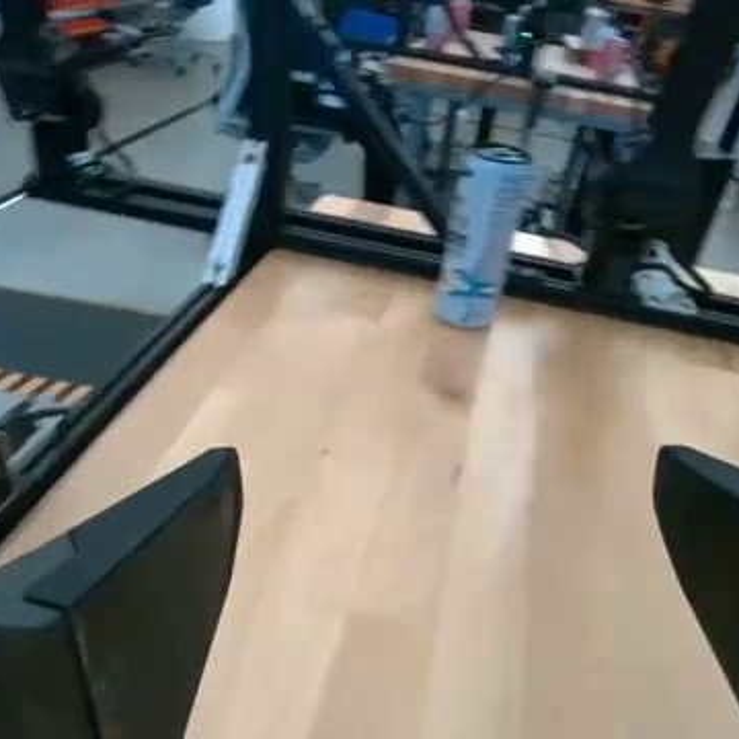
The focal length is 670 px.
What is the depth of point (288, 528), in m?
0.39
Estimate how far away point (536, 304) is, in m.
0.67
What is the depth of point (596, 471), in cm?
46.4
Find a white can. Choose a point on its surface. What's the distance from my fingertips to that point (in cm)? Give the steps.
Where the fingertips would meet: pixel (445, 479), depth ≈ 10.9 cm
White can: pixel (495, 185), depth ≈ 53.6 cm
Ahead = object depth − fingertip depth = 53.6 − 10.9 = 42.7 cm
Right of the fingertips ≈ 8.2 cm
Down from the fingertips ≈ -16.4 cm
Straight-line distance = √(ahead² + right² + down²) = √(42.7² + 8.2² + (-16.4)²) = 46.5 cm
